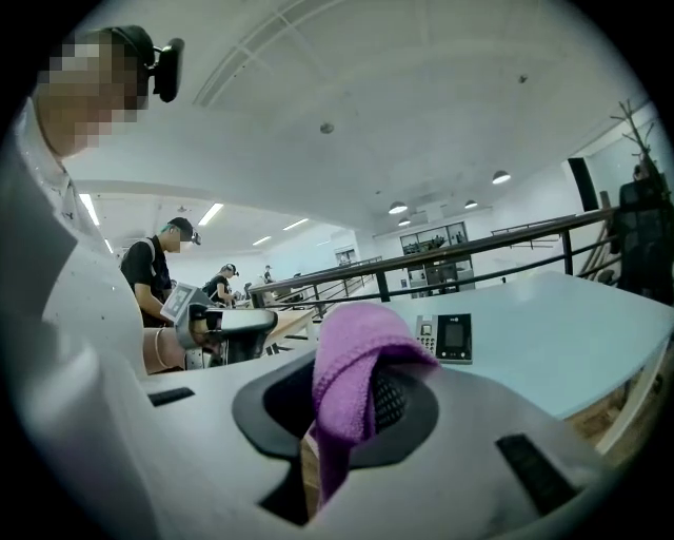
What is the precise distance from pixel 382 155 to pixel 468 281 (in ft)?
10.786

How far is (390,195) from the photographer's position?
4.538 meters

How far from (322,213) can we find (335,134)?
5.060 ft

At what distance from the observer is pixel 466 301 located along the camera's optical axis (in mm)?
619

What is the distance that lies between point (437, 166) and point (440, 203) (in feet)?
6.391

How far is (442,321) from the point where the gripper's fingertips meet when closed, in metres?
0.397

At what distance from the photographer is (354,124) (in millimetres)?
2193

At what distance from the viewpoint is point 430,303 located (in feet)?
2.433

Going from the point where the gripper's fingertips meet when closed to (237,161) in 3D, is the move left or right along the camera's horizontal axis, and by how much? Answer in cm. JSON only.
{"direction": "left", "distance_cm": 126.9}

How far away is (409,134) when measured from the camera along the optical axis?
2412mm

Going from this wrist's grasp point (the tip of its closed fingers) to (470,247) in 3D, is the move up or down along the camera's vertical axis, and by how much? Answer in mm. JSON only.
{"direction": "up", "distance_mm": 156}

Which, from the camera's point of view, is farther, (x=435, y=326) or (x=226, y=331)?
(x=435, y=326)

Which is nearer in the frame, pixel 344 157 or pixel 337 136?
pixel 337 136

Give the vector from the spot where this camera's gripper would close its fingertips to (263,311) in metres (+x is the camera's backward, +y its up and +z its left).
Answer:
(-0.102, -0.013, 0.098)

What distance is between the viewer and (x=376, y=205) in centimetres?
496.6

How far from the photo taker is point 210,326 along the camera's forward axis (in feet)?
0.628

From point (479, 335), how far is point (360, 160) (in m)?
3.694

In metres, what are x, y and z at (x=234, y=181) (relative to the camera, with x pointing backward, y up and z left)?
(-1.624, 1.022, 1.275)

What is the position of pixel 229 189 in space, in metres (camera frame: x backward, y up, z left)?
(-1.579, 0.905, 1.303)

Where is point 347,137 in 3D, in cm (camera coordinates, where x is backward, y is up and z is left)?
(-245.0, 232.6, -16.3)

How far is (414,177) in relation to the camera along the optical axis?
3777 millimetres

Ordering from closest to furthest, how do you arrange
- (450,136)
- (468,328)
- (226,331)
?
(226,331), (468,328), (450,136)

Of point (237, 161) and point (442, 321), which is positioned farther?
point (237, 161)

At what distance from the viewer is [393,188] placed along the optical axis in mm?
4205

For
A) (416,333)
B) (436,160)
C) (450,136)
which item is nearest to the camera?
(416,333)

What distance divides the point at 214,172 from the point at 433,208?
6033 millimetres

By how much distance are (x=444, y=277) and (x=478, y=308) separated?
20.957 ft
